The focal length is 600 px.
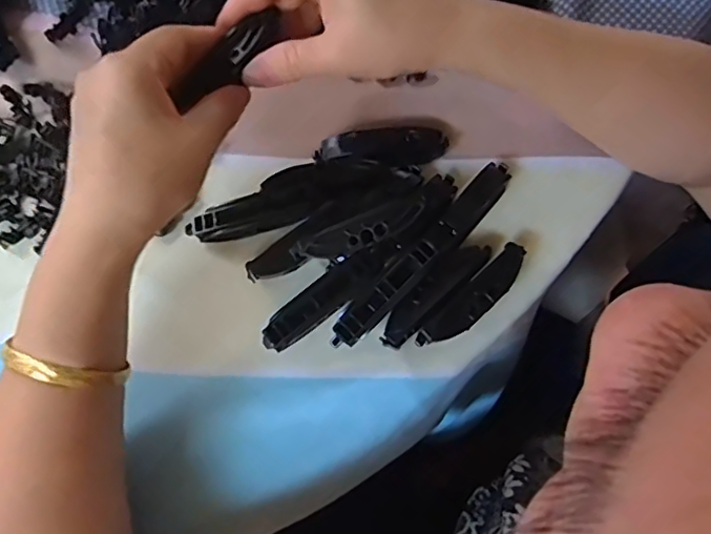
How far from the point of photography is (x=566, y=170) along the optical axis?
0.364m

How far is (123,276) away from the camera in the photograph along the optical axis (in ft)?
0.894

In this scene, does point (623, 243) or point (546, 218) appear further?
point (623, 243)

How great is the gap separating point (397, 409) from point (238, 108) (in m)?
0.185

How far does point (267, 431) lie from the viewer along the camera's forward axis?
0.336m

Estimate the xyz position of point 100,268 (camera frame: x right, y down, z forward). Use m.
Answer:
(-0.109, 0.001, 0.263)

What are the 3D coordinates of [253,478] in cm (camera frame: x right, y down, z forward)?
(-5.5, 11.6, 33.2)

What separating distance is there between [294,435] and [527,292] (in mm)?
157

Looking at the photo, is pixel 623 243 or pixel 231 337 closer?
pixel 231 337

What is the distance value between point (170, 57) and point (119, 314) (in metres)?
0.122

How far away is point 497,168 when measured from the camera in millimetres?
359

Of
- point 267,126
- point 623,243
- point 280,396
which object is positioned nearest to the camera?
point 280,396

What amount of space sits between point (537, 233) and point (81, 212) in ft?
0.814

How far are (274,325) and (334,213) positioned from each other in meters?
0.073

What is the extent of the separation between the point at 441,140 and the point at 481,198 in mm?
48

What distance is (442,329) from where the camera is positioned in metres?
0.333

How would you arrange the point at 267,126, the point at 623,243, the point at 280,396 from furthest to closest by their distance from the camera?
the point at 623,243, the point at 267,126, the point at 280,396

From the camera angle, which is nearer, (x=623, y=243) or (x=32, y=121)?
(x=32, y=121)

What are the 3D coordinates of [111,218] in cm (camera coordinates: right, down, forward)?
(-10.3, -2.1, 26.0)

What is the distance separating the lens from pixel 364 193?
0.357 meters

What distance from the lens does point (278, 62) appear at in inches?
12.08

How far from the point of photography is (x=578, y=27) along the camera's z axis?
0.312 metres

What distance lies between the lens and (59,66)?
0.407 meters
